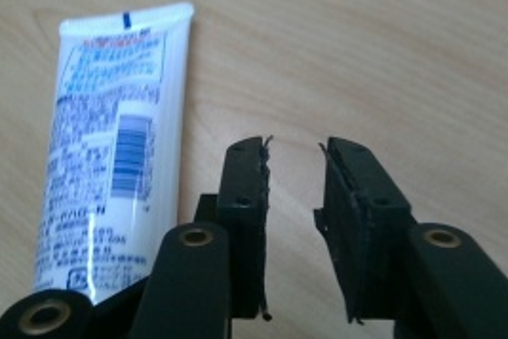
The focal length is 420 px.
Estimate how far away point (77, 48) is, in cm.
17.7
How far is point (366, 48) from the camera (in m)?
0.179
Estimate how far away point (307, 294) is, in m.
0.142
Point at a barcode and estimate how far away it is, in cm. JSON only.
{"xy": [134, 141], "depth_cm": 14.0}
